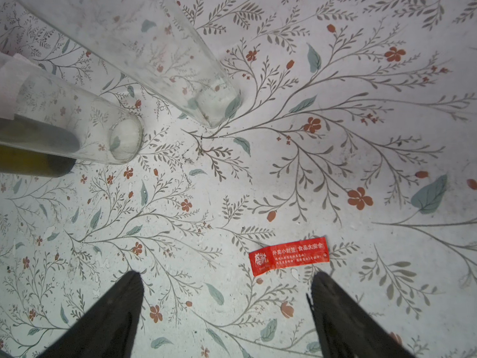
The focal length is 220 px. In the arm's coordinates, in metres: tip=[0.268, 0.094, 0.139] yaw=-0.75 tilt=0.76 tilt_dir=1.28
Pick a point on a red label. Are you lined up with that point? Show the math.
Red label: pixel (289, 255)
Going straight down, the gripper lands at: (280, 243)
Offset right in the image ≈ 0.007 m
Offset up in the image ≈ -0.009 m
Image right, in the arm's axes = (cos(yaw), sin(yaw)) = (cos(-0.75), sin(-0.75)) = (0.732, -0.682)
Image up, in the arm's axes = (-sin(yaw), cos(yaw)) = (0.682, 0.732)
Move = offset right × image right + offset up × image up = 0.007 × (0.732, -0.682) + (-0.009) × (0.682, 0.732) = (-0.001, -0.011) m
Target = tip + move = (0.268, 0.094) + (-0.001, -0.011) = (0.267, 0.083) m
Length of the move = √((-0.001)² + (-0.011)²) = 0.011 m
Lined up (within 0.02 m)? 0.011 < 0.02, so yes
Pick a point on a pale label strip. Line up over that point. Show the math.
Pale label strip: pixel (2, 87)
Going straight down, the gripper lands at: (280, 243)
Offset right in the image ≈ -0.190 m
Offset up in the image ≈ 0.121 m
Image right, in the arm's axes = (cos(yaw), sin(yaw)) = (cos(-0.75), sin(-0.75)) = (0.732, -0.682)
Image up, in the arm's axes = (-sin(yaw), cos(yaw)) = (0.682, 0.732)
Move = offset right × image right + offset up × image up = -0.190 × (0.732, -0.682) + 0.121 × (0.682, 0.732) = (-0.057, 0.218) m
Target = tip + move = (0.268, 0.094) + (-0.057, 0.218) = (0.211, 0.312) m
Length of the move = √((-0.057)² + 0.218²) = 0.225 m
Lined up before the move (within 0.02 m)? 0.225 ≥ 0.02, so no
